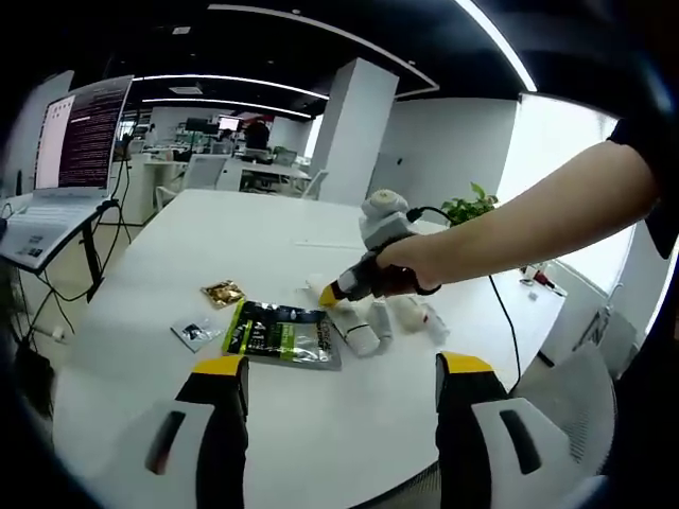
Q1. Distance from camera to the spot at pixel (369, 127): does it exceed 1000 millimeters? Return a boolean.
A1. True

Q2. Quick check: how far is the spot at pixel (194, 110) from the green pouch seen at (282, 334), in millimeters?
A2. 7573 millimeters

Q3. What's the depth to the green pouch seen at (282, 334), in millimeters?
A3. 300 millimeters

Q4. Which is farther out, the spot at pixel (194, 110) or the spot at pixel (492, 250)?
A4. The spot at pixel (194, 110)

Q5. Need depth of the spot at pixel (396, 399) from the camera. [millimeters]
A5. 243 millimeters

